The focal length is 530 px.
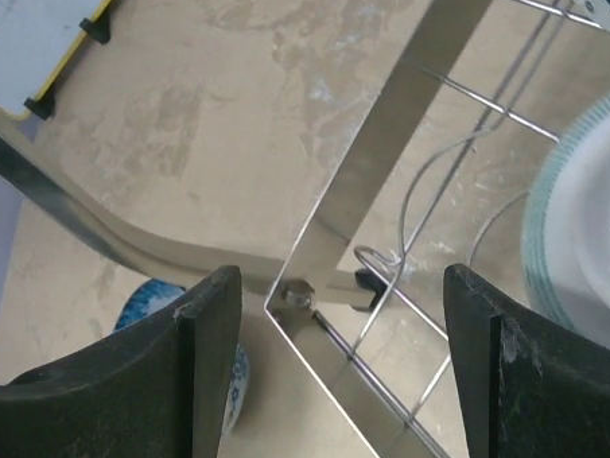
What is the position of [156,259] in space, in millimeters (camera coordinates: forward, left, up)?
(189, 51, -10)

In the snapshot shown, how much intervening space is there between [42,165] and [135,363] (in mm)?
91

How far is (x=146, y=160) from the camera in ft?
1.623

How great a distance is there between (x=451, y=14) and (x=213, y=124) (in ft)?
0.861

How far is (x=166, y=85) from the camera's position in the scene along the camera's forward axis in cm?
49.3

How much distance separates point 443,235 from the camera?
0.262 meters

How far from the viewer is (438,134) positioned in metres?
0.273

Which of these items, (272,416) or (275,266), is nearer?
(275,266)

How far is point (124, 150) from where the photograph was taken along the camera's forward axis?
0.530 meters

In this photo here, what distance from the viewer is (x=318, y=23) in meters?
0.356

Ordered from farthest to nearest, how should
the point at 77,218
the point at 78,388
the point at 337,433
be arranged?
the point at 337,433 > the point at 77,218 > the point at 78,388

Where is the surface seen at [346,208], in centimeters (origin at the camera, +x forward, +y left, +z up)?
(22.5, -1.8, 0.9)

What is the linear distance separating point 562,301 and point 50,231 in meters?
0.624

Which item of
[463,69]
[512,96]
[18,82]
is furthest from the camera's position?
[18,82]

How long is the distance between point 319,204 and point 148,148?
323 mm

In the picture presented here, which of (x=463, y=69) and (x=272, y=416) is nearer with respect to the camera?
(x=463, y=69)

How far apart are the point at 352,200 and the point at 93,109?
471 mm

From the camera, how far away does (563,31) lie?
23.3 centimetres

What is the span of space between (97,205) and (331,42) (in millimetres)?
220

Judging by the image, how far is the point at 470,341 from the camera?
11.4cm

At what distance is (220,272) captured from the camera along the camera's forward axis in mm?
137

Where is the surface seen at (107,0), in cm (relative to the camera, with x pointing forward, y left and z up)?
(58.5, 21.5, 24.9)

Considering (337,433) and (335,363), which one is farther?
(337,433)
